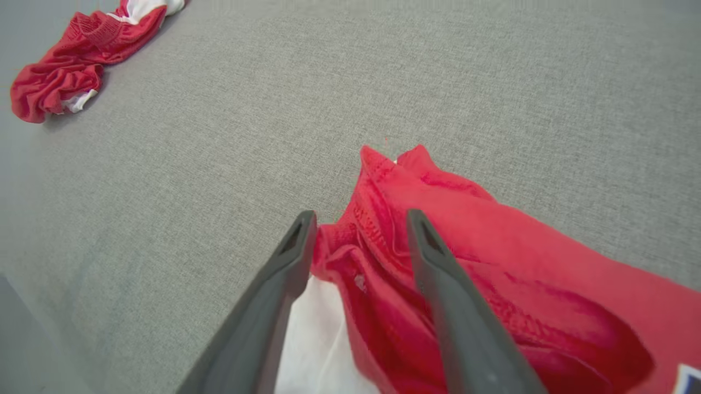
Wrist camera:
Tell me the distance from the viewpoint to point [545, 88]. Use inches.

The camera is 7.1 inches from point [545, 88].

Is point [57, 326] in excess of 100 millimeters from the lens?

yes

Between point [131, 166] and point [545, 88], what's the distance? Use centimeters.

Estimated: 34.3 centimeters.

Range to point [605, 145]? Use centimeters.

15.7 centimeters from the camera.

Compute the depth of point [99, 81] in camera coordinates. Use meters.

Looks like 0.305 meters.

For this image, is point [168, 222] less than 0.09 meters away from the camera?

no

